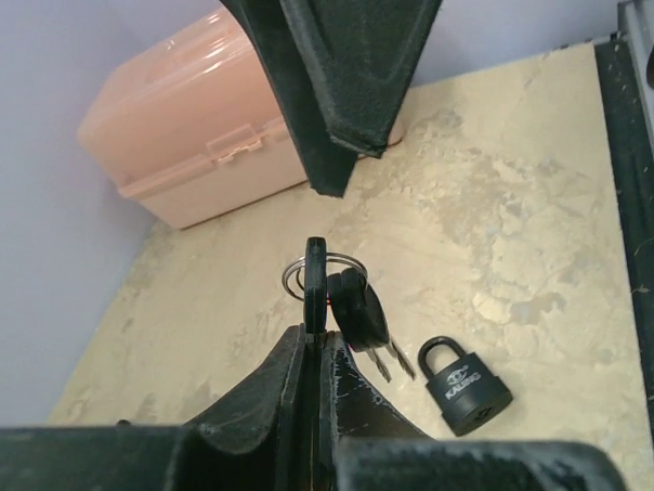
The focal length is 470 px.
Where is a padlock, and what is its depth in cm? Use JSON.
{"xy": [471, 395], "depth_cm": 37.2}
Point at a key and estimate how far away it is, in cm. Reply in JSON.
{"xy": [353, 298], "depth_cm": 12.4}
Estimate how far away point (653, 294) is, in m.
0.384
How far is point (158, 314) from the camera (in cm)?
65.8
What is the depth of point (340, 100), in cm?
9.8
